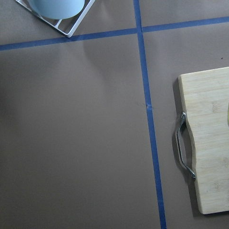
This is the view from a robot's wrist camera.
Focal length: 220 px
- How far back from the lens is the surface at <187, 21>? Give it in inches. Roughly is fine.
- 15 in
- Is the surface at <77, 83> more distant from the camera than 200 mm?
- Yep
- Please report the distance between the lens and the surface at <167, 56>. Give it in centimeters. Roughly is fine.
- 39 cm
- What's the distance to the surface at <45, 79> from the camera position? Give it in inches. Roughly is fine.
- 16 in
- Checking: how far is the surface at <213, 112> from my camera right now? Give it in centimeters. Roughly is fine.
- 37 cm
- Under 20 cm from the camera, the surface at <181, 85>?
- Nope
